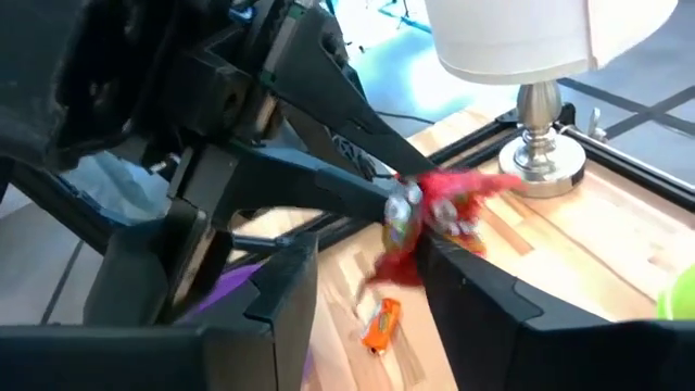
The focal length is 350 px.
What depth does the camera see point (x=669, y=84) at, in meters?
1.76 metres from the camera.
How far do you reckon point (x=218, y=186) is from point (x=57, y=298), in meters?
Somewhere around 3.26 metres.
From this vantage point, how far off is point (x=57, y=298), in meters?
2.53 metres or so.
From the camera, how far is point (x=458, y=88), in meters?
2.29 metres from the camera.
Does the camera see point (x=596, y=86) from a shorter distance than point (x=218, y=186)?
no
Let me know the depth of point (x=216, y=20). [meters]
Looks like 0.10 metres.
